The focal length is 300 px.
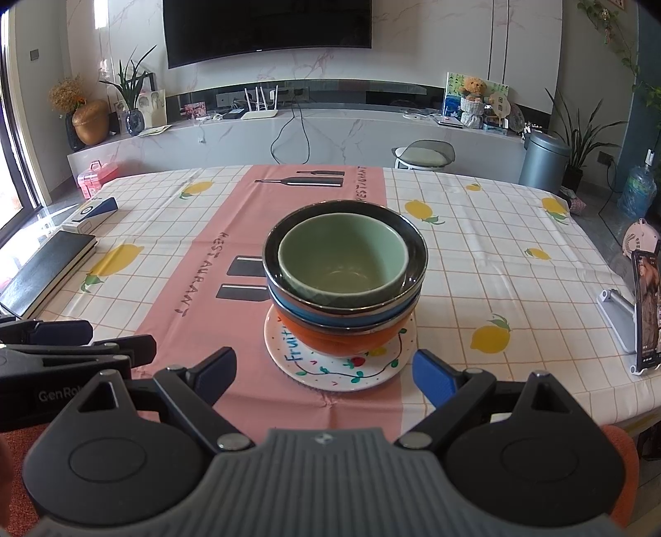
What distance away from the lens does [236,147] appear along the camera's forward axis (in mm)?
1581

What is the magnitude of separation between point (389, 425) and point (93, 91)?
2.660 metres

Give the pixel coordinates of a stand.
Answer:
[622,326]

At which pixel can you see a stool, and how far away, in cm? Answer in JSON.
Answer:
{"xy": [423, 155], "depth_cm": 122.9}

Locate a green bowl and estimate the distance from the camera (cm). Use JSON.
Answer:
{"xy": [342, 260], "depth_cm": 27.0}

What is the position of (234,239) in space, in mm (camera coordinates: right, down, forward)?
(-134, -57, 441)

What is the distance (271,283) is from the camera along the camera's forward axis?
0.218 metres

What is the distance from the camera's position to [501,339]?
0.298 metres

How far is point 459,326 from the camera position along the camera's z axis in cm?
31.5

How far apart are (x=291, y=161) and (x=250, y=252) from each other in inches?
52.82

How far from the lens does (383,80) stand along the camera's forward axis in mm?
1466

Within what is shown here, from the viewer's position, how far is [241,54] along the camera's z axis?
140.7cm

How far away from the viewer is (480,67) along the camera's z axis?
4.240 ft

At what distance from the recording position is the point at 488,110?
137.2 centimetres

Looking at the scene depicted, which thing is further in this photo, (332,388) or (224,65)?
(224,65)

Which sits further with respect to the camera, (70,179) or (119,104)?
(70,179)

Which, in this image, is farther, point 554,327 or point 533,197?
point 533,197

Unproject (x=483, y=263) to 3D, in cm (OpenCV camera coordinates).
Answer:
(22.2, -2.2, 39.5)

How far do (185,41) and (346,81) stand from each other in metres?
0.996

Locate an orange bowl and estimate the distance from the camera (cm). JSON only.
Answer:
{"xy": [334, 340], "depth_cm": 22.0}

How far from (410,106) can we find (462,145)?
0.416m
